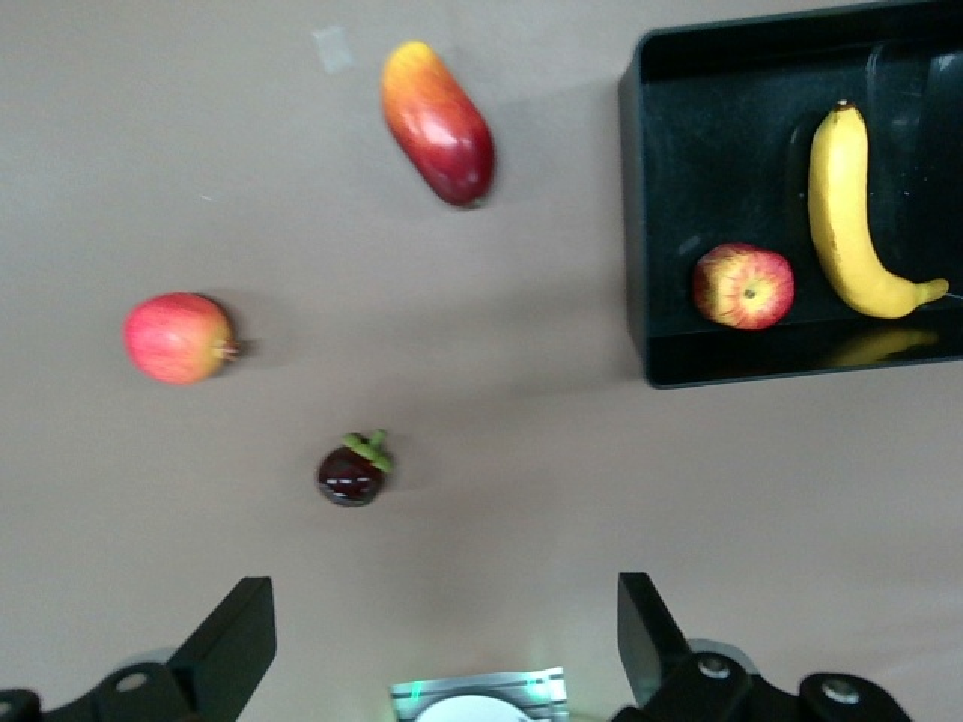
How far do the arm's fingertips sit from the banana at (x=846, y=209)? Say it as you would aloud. eighteen inches
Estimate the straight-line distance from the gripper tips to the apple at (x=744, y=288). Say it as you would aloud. fifteen inches
